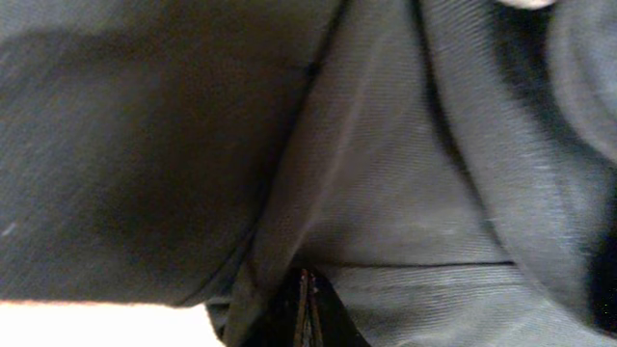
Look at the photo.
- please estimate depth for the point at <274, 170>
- Roughly 8.6 cm
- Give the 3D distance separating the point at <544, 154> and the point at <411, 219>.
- Roughly 4.2 cm
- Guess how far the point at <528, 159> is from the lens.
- Roughly 9.0 cm
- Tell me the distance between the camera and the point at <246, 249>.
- Roughly 8.9 cm
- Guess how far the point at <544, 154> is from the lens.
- Roughly 9.0 cm
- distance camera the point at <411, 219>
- Roughly 10.0 cm
